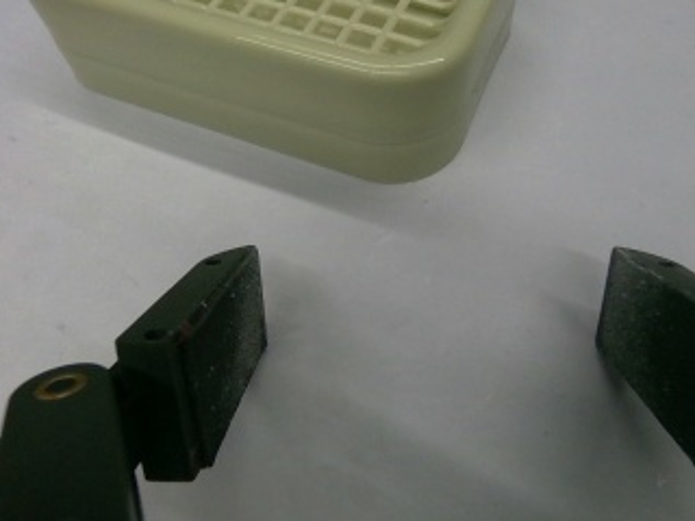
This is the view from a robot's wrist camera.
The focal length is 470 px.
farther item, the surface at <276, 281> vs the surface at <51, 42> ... The surface at <51, 42>.
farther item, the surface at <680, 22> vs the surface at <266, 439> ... The surface at <680, 22>.
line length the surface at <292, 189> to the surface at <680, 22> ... 14 centimetres.
